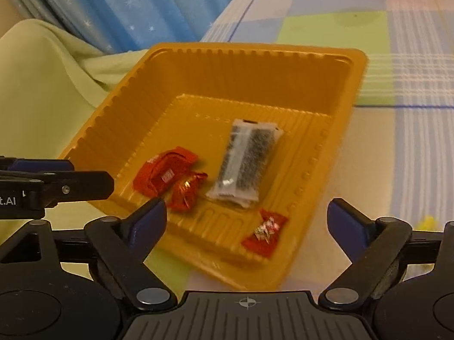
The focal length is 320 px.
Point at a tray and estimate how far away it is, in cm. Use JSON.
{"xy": [184, 95], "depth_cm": 40.9}
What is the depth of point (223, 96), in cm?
37.6
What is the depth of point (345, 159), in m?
0.28
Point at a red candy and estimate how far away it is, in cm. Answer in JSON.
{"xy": [184, 194], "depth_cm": 28.1}
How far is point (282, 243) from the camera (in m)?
0.18
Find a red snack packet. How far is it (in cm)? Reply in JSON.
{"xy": [263, 241], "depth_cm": 23.4}
